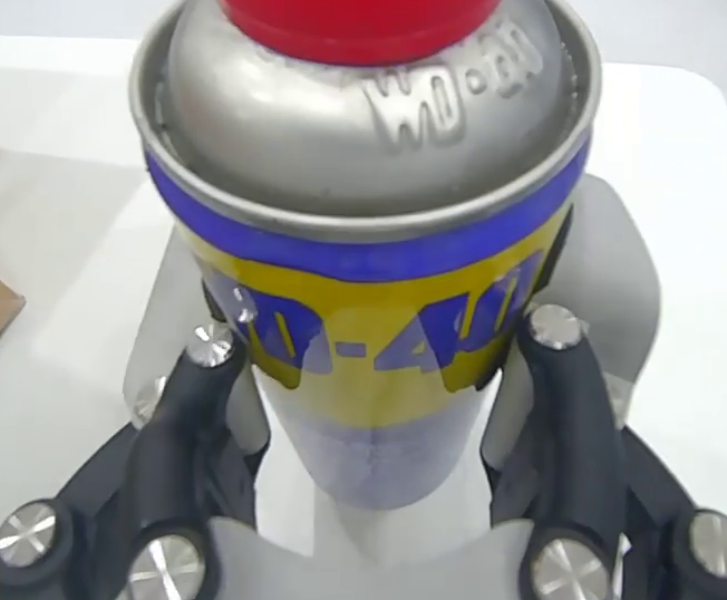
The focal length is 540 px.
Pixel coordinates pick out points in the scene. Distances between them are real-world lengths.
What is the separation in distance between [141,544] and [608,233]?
0.085 metres

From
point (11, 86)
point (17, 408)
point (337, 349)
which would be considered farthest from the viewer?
point (11, 86)

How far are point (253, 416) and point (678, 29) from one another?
1665 mm

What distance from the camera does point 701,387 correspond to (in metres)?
0.204

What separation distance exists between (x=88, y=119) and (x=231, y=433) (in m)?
0.335

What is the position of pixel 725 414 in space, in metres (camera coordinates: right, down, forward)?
(0.135, 0.044, 0.197)

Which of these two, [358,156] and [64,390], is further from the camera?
[64,390]

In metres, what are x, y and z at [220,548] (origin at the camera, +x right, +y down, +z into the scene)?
(-0.017, 0.029, 0.067)

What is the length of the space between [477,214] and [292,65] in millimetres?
27

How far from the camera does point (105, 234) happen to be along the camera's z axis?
11.49 inches

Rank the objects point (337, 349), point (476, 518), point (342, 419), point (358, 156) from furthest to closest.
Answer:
point (476, 518), point (342, 419), point (337, 349), point (358, 156)

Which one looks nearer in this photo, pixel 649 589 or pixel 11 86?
pixel 649 589

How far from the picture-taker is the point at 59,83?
0.373 meters

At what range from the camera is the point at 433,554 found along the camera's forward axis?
193 millimetres

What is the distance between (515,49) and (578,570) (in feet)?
0.196

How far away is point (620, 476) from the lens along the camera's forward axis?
0.232 ft

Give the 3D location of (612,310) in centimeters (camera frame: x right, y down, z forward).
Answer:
(4.3, 0.2, 9.1)

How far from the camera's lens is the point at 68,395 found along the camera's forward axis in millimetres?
247

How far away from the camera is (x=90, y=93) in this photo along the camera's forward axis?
1.188 ft

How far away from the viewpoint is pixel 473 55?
0.058m

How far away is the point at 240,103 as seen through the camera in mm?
60

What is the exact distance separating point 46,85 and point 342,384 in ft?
1.323

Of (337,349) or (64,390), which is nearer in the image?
(337,349)
